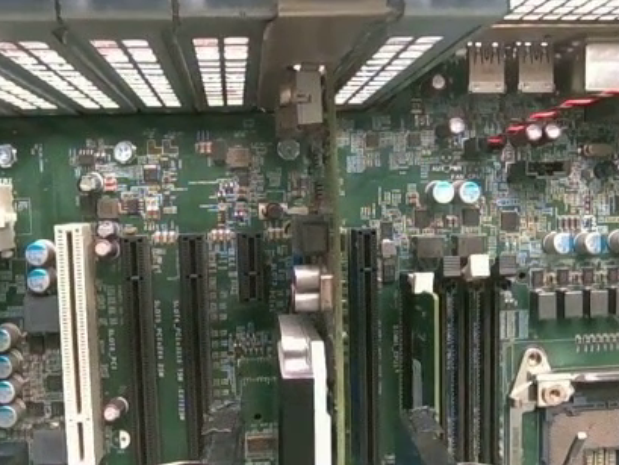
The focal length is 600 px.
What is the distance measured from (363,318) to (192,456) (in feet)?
0.267

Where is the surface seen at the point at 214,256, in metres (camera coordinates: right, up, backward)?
(-0.035, -0.009, -0.216)

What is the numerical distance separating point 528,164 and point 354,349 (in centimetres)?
9.2

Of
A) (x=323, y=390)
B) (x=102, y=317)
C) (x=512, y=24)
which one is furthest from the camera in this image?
(x=102, y=317)

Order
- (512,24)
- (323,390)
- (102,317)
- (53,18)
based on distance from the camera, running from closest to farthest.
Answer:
(53,18)
(323,390)
(512,24)
(102,317)

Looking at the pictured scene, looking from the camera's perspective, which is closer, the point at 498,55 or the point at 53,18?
the point at 53,18

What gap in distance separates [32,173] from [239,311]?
8.9 cm

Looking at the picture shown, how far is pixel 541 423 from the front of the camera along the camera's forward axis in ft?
0.763

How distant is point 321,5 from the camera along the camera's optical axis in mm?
107

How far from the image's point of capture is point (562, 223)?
0.231 meters

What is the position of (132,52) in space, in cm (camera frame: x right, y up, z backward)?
(-3.8, 3.9, -12.7)

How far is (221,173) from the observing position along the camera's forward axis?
0.706ft

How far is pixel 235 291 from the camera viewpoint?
0.714 feet

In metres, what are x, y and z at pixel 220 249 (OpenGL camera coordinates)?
(-0.033, -0.006, -0.216)

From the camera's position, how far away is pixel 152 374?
0.214m

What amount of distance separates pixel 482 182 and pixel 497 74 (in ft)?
0.130

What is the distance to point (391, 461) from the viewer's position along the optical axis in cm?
22.7

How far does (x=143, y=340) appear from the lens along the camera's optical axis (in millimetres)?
213

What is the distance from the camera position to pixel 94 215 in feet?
0.689

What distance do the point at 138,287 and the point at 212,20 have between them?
125 mm

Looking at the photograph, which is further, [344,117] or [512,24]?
[344,117]

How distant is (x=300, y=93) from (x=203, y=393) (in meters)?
0.121

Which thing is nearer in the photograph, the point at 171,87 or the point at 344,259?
the point at 171,87
